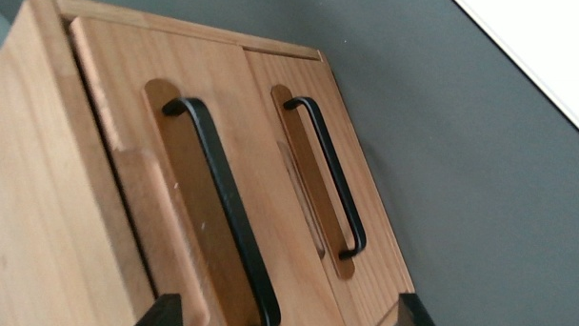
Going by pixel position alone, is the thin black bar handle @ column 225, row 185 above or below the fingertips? Above
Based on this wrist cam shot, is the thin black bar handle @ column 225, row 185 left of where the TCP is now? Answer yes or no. Yes
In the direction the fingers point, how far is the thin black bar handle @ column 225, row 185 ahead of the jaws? 0.084 meters
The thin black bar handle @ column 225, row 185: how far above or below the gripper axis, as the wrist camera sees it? Up by 0.036 meters
